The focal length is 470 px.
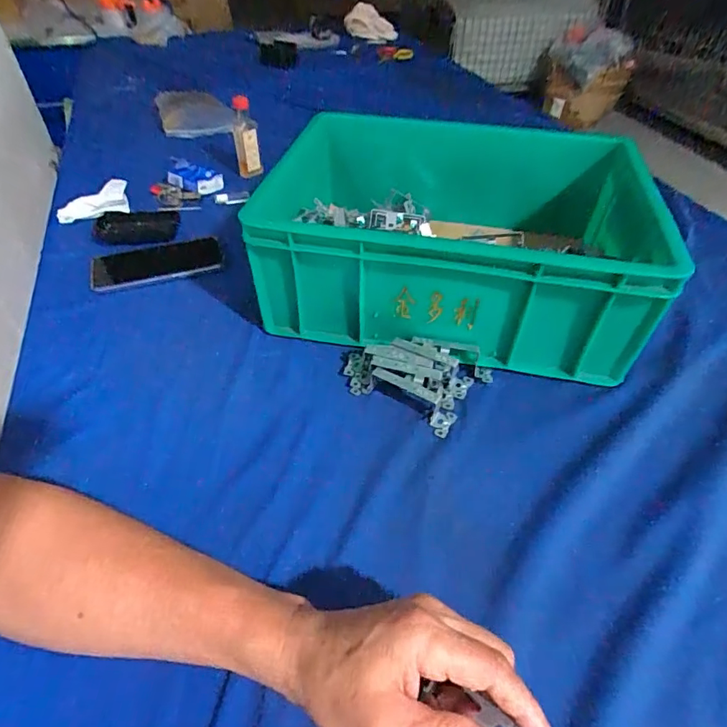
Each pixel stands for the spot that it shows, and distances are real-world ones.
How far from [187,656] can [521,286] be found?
383mm

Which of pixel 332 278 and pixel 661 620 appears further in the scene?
pixel 332 278

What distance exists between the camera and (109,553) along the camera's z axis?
29.9cm

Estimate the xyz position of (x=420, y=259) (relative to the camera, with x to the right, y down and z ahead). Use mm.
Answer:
(51, -94, 426)

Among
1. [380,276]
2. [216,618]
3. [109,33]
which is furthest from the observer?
[109,33]

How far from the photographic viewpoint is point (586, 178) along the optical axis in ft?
2.004

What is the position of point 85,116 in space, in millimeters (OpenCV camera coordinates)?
(-666, -593, 1132)

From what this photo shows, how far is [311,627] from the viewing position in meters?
0.277

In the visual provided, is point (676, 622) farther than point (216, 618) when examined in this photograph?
Yes

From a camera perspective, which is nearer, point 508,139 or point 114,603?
point 114,603

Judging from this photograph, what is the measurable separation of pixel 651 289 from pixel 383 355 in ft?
0.797

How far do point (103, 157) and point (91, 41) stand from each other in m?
0.404

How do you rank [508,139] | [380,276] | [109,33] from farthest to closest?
[109,33], [508,139], [380,276]

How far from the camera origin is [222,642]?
28.0 centimetres

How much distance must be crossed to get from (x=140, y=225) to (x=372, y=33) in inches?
40.60

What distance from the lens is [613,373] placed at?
1.567ft

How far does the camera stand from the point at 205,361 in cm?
53.3

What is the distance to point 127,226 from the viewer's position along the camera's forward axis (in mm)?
671

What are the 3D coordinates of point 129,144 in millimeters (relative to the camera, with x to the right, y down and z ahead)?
(-522, -487, 1051)

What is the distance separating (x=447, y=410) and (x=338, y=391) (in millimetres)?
112

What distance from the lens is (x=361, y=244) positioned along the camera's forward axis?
428mm

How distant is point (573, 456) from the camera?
425mm

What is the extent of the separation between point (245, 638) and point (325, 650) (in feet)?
0.164
